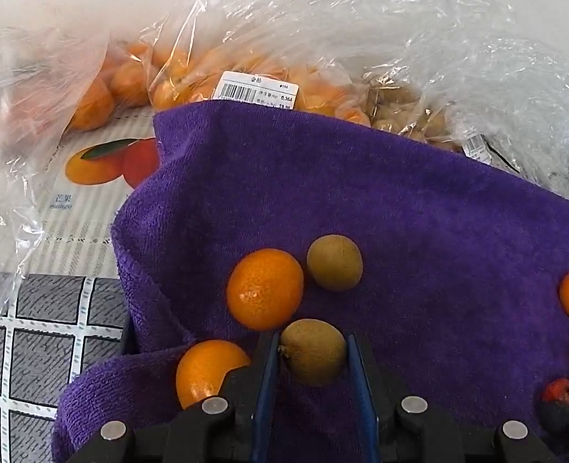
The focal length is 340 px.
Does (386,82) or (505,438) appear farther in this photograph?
(386,82)

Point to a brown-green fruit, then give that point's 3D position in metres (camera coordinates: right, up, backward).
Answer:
(313, 360), at (0.009, -0.043, -0.107)

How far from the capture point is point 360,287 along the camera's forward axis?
16.5 cm

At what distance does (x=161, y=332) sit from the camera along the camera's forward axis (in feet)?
0.37

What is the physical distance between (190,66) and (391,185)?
0.17 meters

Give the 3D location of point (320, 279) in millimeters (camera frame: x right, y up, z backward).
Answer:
(16, -22, -152)

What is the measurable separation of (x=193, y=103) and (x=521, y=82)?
0.28 meters

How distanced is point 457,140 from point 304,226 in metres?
0.14

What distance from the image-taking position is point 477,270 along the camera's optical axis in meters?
0.19

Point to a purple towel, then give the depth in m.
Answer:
[400, 231], 0.194 m

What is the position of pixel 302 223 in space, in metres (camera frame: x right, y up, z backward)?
(0.010, 0.004, -0.184)

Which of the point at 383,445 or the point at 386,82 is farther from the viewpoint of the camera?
the point at 386,82

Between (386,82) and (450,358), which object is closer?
(450,358)

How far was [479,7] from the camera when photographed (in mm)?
218

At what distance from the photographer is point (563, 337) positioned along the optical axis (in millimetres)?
164

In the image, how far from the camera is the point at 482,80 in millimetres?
239

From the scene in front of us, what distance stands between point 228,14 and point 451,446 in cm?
27.2

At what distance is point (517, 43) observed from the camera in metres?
0.22

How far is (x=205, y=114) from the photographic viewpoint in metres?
0.18
